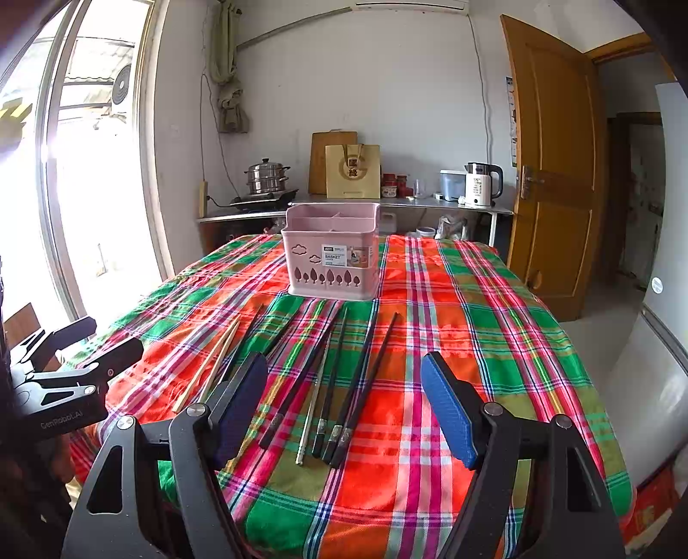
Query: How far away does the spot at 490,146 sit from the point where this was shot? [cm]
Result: approximately 137.8 centimeters
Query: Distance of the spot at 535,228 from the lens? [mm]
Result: approximately 1159 millimeters
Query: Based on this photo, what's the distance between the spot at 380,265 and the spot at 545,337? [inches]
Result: approximately 13.8 inches
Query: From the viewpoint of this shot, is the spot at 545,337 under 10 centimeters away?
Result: no
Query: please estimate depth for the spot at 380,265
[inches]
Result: approximately 21.5 inches
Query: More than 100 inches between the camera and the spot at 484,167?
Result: no
